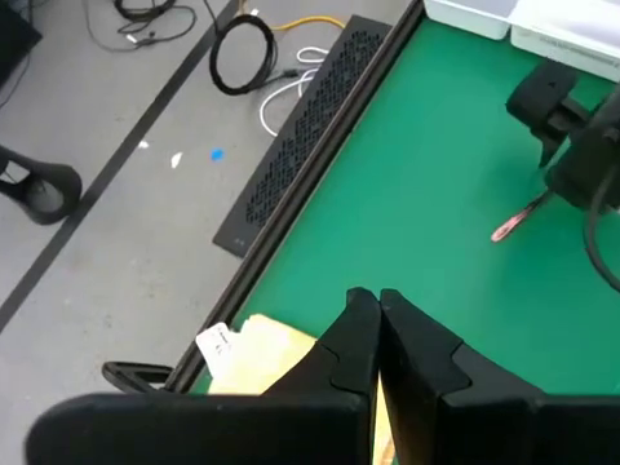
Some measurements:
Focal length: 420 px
Camera-wise, the spot at <45, 203> or the spot at <506, 207>, which is closer?

The spot at <506, 207>

Camera-wise, the spot at <10, 144> or the spot at <129, 385>, which is closer?

The spot at <129, 385>

Camera-wise, the spot at <504, 271> or the spot at <487, 58>, which is closer?

The spot at <504, 271>

Using depth, how far is the spot at <129, 385> from the spot at <10, 144> (millimetres)?

Around 1870 mm

